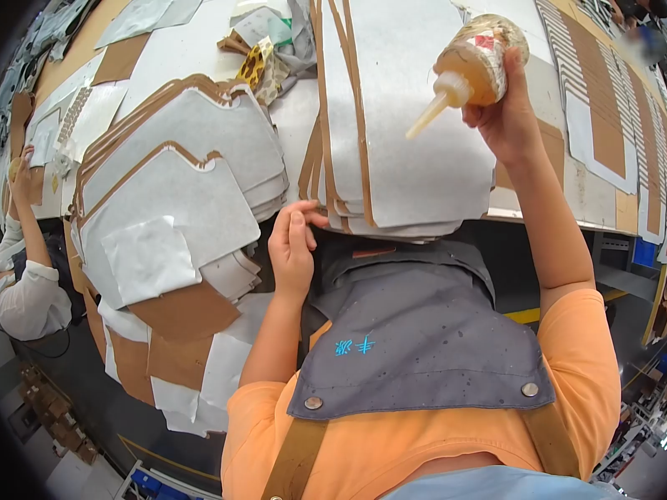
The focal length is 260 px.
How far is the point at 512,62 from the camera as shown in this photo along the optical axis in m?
0.126

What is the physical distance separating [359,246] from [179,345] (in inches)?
15.51

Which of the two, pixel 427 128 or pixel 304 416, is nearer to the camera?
pixel 304 416

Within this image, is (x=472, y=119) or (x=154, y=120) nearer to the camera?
(x=472, y=119)

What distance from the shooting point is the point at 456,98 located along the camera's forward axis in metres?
0.155

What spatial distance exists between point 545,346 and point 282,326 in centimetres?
31.2

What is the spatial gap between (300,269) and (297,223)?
0.052 meters

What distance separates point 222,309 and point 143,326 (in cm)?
21.2

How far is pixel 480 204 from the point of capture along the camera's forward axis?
297 mm

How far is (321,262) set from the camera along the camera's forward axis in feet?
1.478

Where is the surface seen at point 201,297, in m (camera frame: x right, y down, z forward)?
(-0.201, 0.073, 0.351)

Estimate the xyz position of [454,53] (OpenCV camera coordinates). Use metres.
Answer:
(0.089, -0.151, 0.137)

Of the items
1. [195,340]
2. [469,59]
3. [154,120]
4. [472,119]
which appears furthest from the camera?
[195,340]

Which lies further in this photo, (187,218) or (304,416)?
(187,218)

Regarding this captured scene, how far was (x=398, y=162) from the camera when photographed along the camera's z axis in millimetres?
282

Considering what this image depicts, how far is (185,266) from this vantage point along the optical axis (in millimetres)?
306

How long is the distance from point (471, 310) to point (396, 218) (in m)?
0.143

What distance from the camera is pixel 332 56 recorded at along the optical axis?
262 mm

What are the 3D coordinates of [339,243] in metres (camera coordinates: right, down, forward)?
(0.010, -0.012, 0.463)

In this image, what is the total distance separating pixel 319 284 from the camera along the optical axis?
0.422m

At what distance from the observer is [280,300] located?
0.314 m

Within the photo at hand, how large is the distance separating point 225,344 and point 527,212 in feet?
1.624

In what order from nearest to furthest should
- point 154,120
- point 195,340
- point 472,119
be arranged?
point 472,119 < point 154,120 < point 195,340
